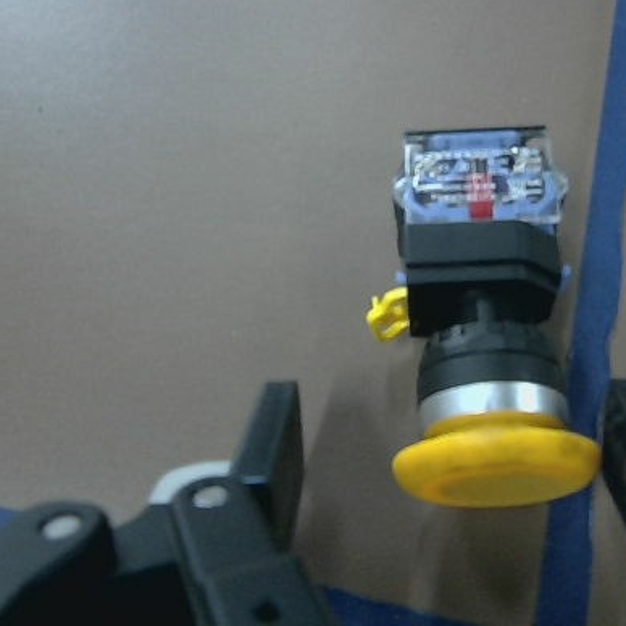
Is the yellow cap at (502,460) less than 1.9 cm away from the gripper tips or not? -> No
